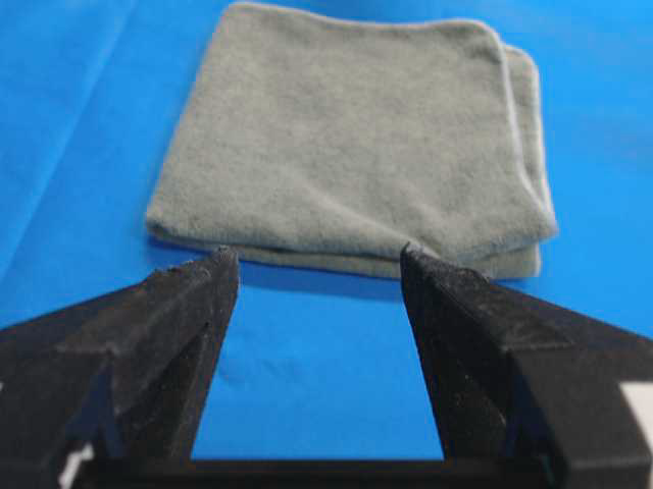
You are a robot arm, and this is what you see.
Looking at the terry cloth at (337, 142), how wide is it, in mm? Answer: Best guess: 229 mm.
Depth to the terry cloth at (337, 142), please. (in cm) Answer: The terry cloth at (337, 142) sits about 43.9 cm away.
